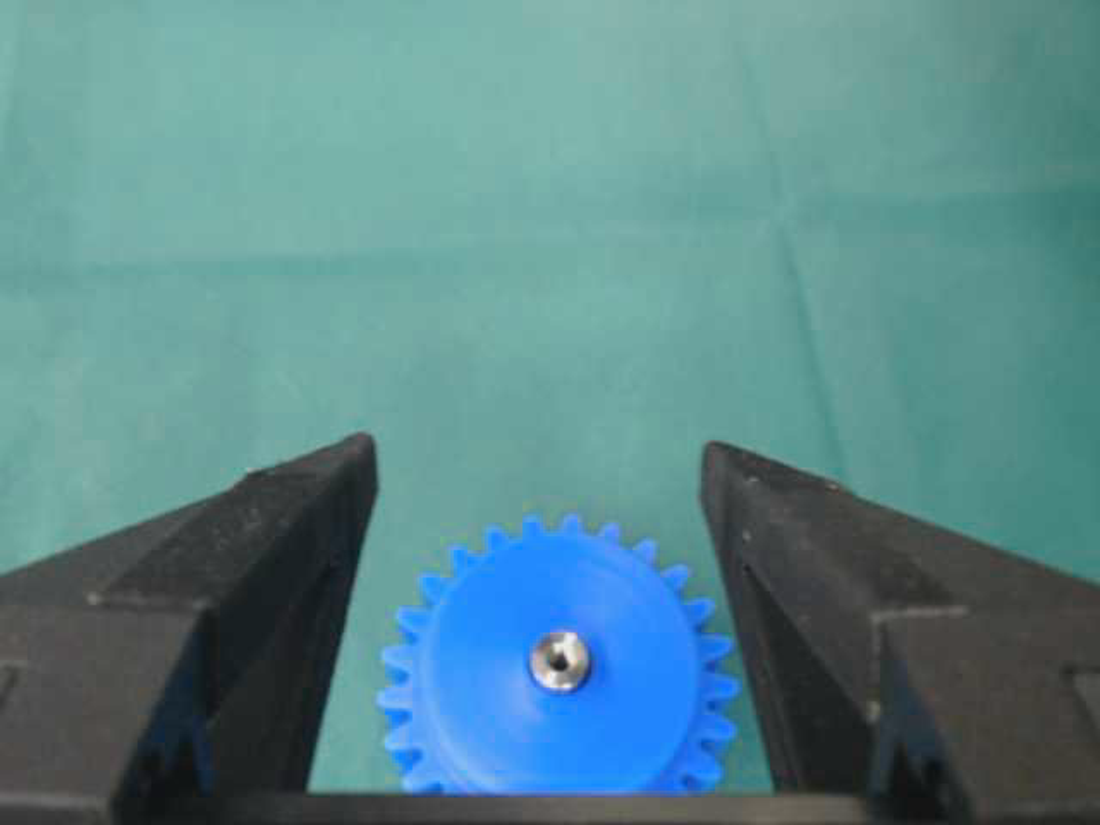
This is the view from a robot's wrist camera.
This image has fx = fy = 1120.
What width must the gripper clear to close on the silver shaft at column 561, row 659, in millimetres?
around 12 mm

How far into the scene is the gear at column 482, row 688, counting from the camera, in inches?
around 9.1 in

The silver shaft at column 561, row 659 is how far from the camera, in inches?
around 9.1 in

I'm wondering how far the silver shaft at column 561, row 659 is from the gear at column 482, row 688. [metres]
around 0.017 m

